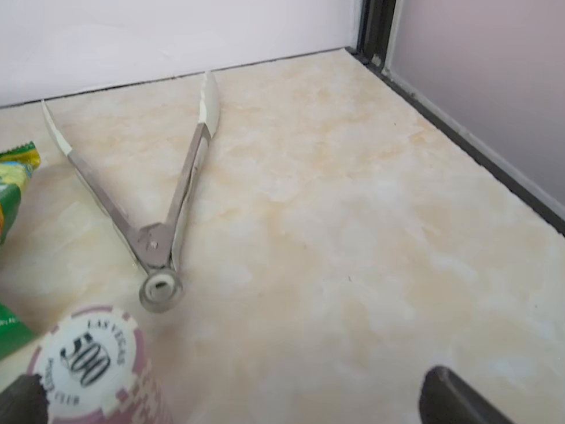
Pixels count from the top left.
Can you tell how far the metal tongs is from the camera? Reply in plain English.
9.6 in from the camera.
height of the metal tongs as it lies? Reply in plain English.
It stands 0.7 in high.
